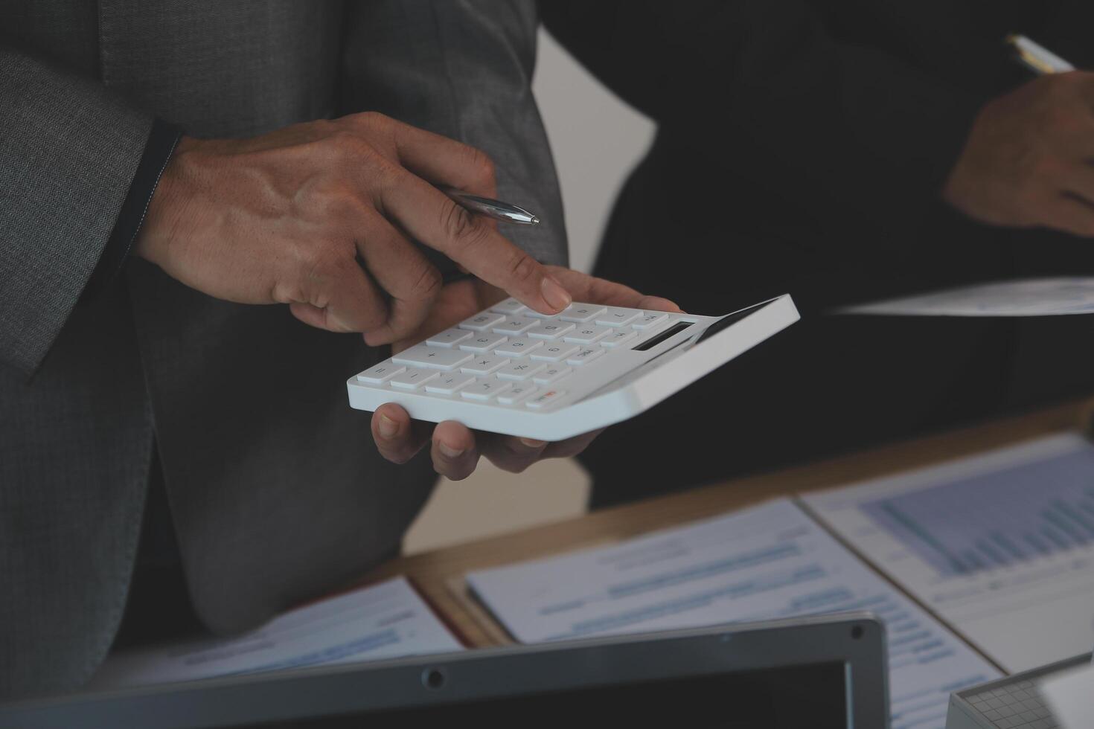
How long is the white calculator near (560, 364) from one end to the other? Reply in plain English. I make the white calculator near (560, 364) about 167 mm.
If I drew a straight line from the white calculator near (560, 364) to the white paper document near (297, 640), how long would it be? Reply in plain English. Roughly 232 mm.
